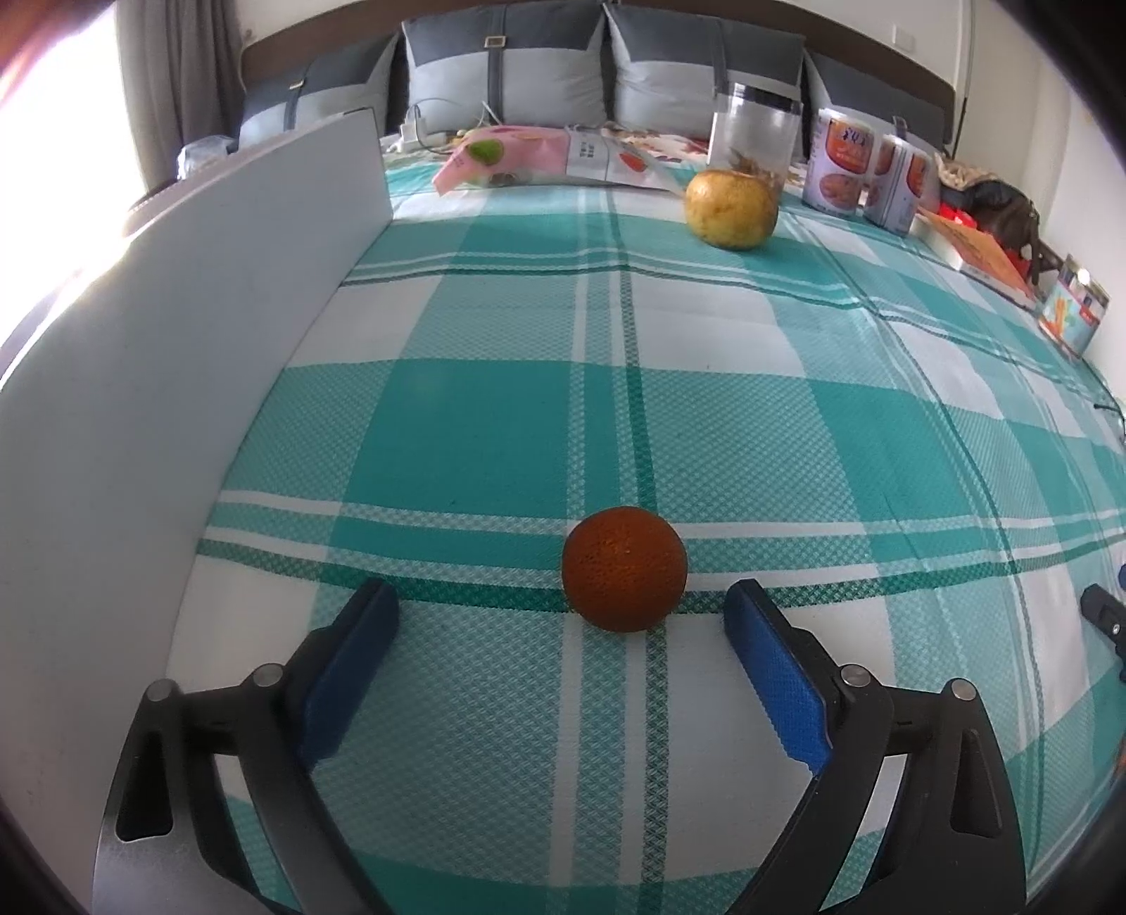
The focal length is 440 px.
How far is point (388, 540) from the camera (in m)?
0.125
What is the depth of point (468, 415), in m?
0.155
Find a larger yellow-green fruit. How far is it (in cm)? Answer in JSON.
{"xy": [732, 210], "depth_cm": 22.1}
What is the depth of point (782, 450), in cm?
14.5
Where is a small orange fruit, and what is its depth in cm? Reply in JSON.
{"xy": [623, 569], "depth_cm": 9.6}
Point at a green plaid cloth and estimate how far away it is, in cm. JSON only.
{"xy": [493, 423], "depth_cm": 15.3}
